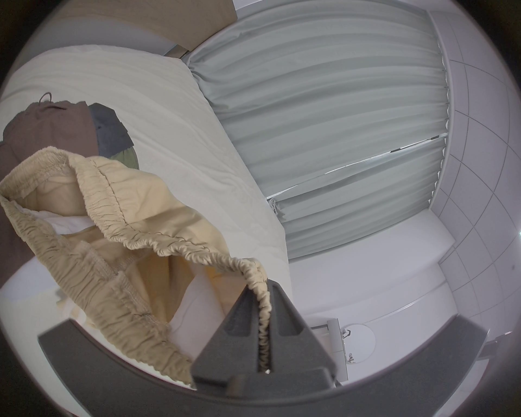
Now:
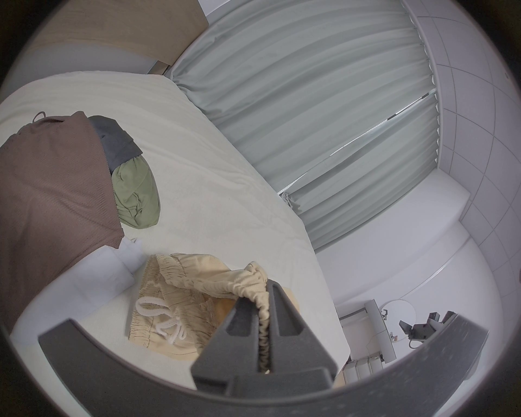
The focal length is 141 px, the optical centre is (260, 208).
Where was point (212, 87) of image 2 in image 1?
[225, 82]
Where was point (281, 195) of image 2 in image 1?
[268, 201]
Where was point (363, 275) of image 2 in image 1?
[331, 294]
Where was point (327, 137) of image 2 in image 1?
[325, 155]
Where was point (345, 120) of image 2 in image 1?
[347, 143]
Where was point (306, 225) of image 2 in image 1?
[287, 234]
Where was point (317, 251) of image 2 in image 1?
[290, 261]
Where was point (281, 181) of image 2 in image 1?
[272, 187]
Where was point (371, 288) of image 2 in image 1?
[337, 308]
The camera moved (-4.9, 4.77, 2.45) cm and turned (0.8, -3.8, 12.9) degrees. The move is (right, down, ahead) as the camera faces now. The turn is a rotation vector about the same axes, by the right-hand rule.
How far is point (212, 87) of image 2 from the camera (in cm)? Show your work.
In image 1: (225, 82)
Lens distortion: too large to triangulate
Depth: about 77.3 cm
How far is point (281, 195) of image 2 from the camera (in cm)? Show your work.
In image 1: (268, 201)
Lens distortion: small
Without the rotation = (268, 201) rotated by (-0.8, 3.8, -12.9) degrees = (276, 200)
Shift in x = 276 - 281 = -5 px, too small to triangulate
Depth: about 147.4 cm
